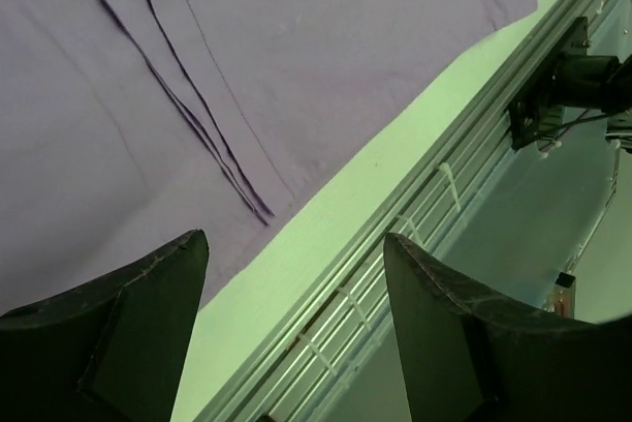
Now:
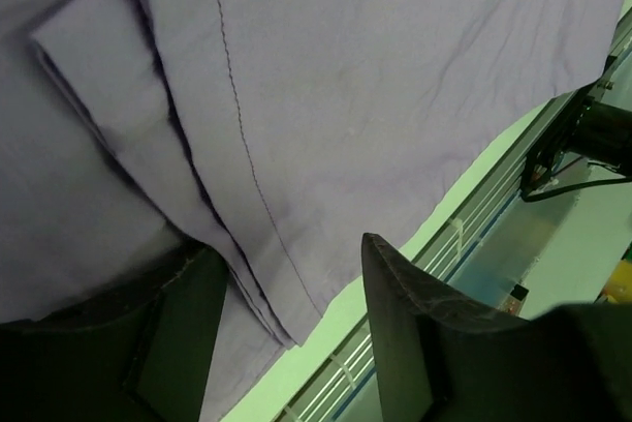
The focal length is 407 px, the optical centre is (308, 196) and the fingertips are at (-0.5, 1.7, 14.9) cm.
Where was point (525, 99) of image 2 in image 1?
[464, 31]
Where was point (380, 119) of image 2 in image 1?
[307, 21]
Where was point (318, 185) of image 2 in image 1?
[265, 69]
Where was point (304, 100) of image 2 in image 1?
out of view
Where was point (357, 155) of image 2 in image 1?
[299, 53]
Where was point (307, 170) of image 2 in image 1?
[252, 54]
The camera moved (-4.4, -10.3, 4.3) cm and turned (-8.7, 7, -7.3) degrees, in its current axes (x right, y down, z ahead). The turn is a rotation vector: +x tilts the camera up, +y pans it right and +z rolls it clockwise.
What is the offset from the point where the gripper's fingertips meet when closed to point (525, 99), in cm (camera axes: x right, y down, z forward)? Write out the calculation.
Match in image 1: (464, 31)
Lens distortion: small
Corrected for the turn = (464, 31) rotated by (8.7, -7, 7.3) degrees = (442, -18)
Disparity in y = -18 - 99 = -117 px
Pixels from centre = -18 - 196 = -214 px
Depth = (focal length * move down - pixels from centre * move ahead) / disparity = (407 * (-10.3) - (-214) * 4.3) / (-117) = (-4192.1 - (-920.2)) / (-117) = -3271.9 / (-117) = 28.0 cm
Right of the camera = (x - centre x) * depth / focal length = (525 - 308) * 28.0 / 407 = 14.9 cm
Down from the camera = (y - centre y) * depth / focal length = (99 - 196) * 28.0 / 407 = -6.7 cm
Offset = (right, down, depth) - fingertips = (14.9, -6.7, 28.0) - (-0.5, 1.7, 14.9) = (15.4, -8.4, 13.1) cm
Between the fingers? no
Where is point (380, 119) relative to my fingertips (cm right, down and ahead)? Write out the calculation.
Match in image 1: (307, 21)
Lens distortion: small
Corrected for the turn = (307, 21) rotated by (8.7, -7, 7.3) degrees = (283, -61)
Disparity in y = -61 - 119 = -180 px
Pixels from centre = -61 - 196 = -257 px
Depth = (focal length * move down - pixels from centre * move ahead) / disparity = (407 * (-10.3) - (-257) * 4.3) / (-180) = (-4192.1 - (-1105.1)) / (-180) = -3087 / (-180) = 17.1 cm
Right of the camera = (x - centre x) * depth / focal length = (380 - 308) * 17.1 / 407 = 3.0 cm
Down from the camera = (y - centre y) * depth / focal length = (119 - 196) * 17.1 / 407 = -3.2 cm
Offset = (right, down, depth) - fingertips = (3.0, -3.2, 17.1) - (-0.5, 1.7, 14.9) = (3.5, -4.9, 2.2) cm
Between the fingers? no
